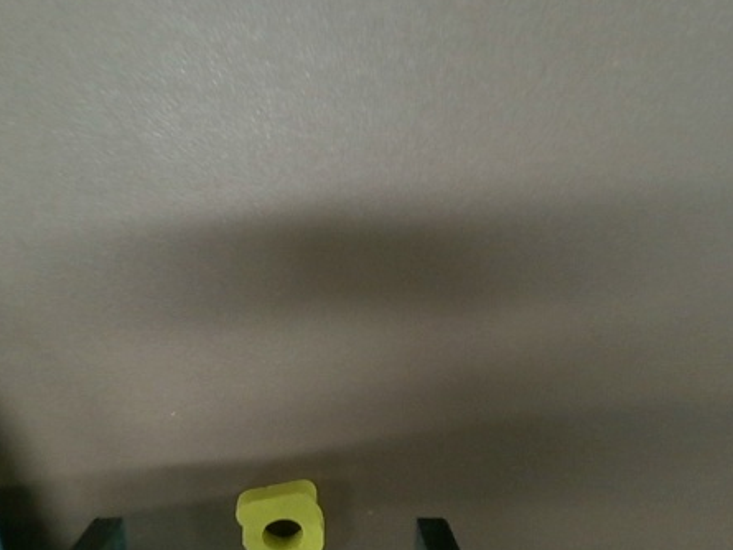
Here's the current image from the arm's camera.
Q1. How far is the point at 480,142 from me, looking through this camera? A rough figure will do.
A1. 18 centimeters

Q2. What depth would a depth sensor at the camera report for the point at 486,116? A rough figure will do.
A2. 18 centimeters

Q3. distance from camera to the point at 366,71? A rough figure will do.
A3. 17 centimeters

